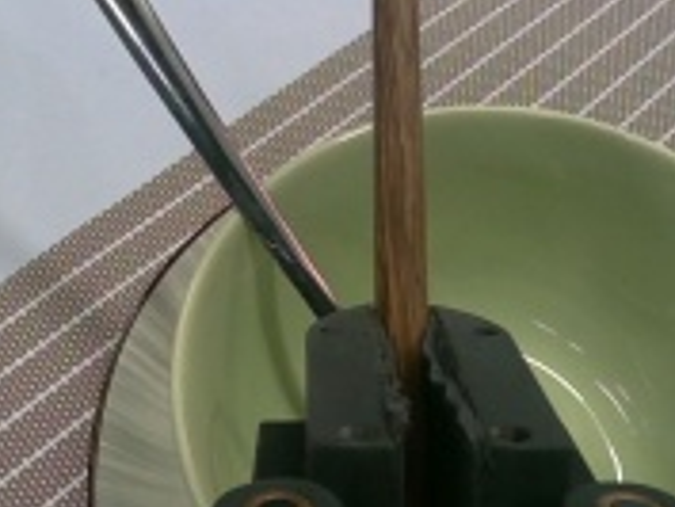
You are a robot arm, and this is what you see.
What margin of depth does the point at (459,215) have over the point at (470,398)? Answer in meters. 0.109 meters
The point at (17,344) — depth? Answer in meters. 0.224 meters
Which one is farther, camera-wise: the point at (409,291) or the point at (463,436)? the point at (409,291)
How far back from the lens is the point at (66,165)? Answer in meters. 0.261 meters
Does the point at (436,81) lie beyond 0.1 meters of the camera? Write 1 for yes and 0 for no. 1
